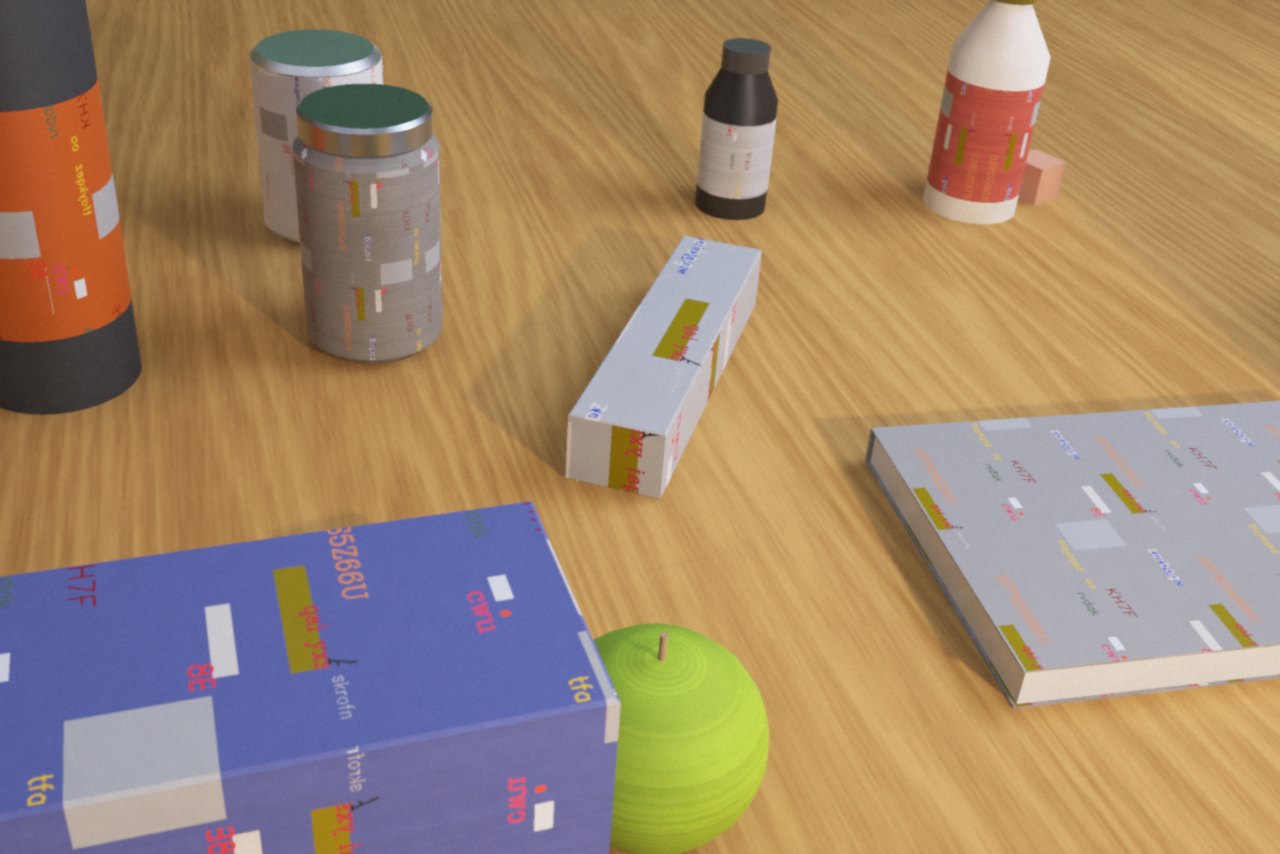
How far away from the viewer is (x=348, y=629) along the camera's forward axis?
0.255 m

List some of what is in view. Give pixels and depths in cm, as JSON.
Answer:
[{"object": "bottle", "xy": [737, 133], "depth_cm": 86.3}, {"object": "jar", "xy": [369, 221], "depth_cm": 66.8}]

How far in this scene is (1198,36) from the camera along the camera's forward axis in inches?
51.44

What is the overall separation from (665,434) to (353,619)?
1.201ft

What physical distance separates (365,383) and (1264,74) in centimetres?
90.9

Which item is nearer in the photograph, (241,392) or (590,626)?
(590,626)

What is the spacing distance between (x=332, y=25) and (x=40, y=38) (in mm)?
622

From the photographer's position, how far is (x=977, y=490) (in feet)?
2.046

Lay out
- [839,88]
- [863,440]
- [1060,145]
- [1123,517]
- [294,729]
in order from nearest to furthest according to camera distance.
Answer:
1. [294,729]
2. [1123,517]
3. [863,440]
4. [1060,145]
5. [839,88]

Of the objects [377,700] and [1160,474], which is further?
[1160,474]

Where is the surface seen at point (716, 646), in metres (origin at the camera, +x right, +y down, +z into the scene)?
(0.025, 0.073, 0.460)

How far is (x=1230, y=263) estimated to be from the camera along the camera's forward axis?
35.01 inches

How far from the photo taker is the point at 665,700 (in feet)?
1.418

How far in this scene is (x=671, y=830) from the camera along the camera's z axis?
43.4cm

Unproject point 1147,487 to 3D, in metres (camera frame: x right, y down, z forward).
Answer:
(0.232, 0.028, 0.634)

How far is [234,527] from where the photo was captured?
1.965 ft

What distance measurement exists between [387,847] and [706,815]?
0.672 feet

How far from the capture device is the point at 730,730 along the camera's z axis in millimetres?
436
